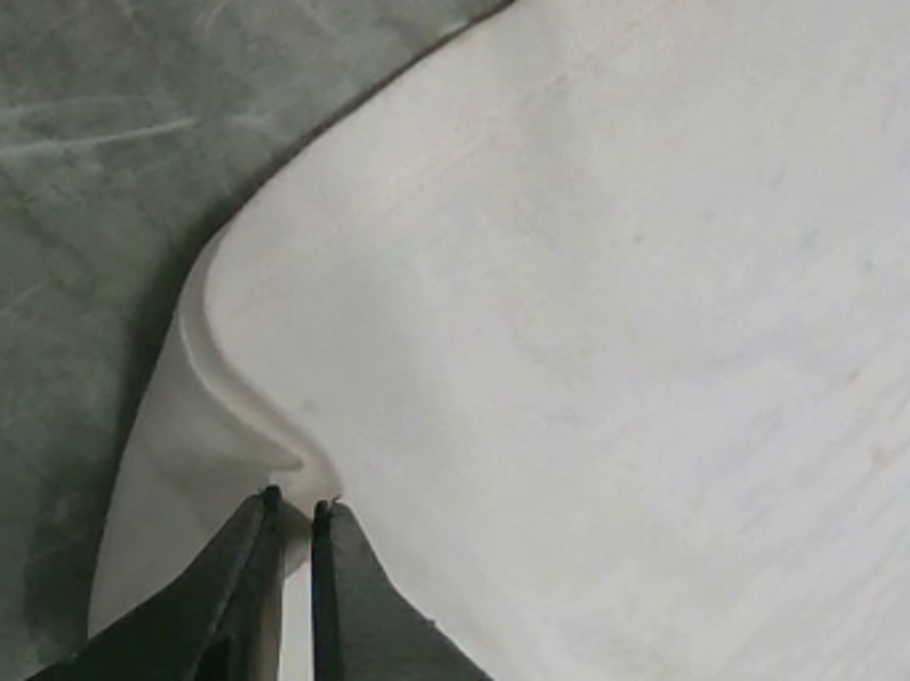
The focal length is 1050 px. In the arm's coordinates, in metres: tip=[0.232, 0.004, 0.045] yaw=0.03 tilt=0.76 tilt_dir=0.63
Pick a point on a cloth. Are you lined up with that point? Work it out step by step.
Cloth: at (711, 323)
Spot straight below the gripper: (184, 433)
Gap right in the image ≈ 0.149 m
Gap up in the image ≈ -0.018 m (measured in the arm's xy plane; from this camera angle, the point appears above the landing spot)
Image right, in the arm's axes = (cos(yaw), sin(yaw)) = (cos(0.03), sin(0.03)) = (1.000, 0.030)
Image up, in the arm's axes = (-sin(yaw), cos(yaw)) = (-0.030, 1.000)
Move = gap right * image right + gap up * image up = 0.149 * (1.000, 0.030) + (-0.018) * (-0.030, 1.000) = (0.150, -0.014) m
New position = tip + move = (0.232, 0.004) + (0.150, -0.014) = (0.382, -0.010) m
Distance to move = sqrt(0.150^2 + (-0.014)^2) = 0.151 m
Lined up (within 0.02 m)? 0.151 >= 0.02, so no
